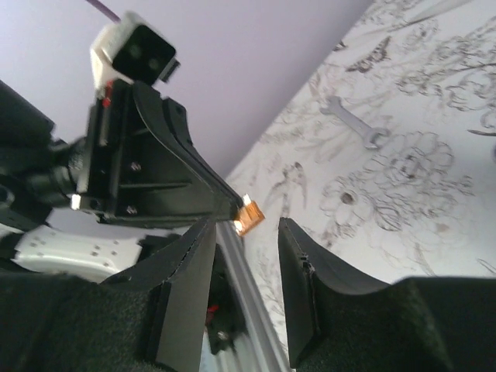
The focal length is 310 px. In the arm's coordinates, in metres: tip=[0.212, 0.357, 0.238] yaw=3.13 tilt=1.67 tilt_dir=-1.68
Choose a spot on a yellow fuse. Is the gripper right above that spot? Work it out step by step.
Yellow fuse: at (250, 216)
Spot straight below the gripper: (433, 351)
Offset right in the picture: about -0.003 m
Offset up in the picture: about 0.016 m
Picture right, in the arm's axes = (cos(yaw), sin(yaw)) = (cos(3.13), sin(3.13)) = (-1.000, 0.012)
Picture up, in the arm's axes = (-sin(yaw), cos(yaw)) = (-0.012, -1.000)
Move = offset right * picture right + offset up * picture up = -0.003 * (-1.000, 0.012) + 0.016 * (-0.012, -1.000) = (0.003, -0.016) m
New position = tip + move = (0.212, 0.357) + (0.003, -0.016) = (0.215, 0.341) m
Length of the move = sqrt(0.003^2 + (-0.016)^2) = 0.016 m
Lined up (within 0.02 m)? 0.016 < 0.02, so yes
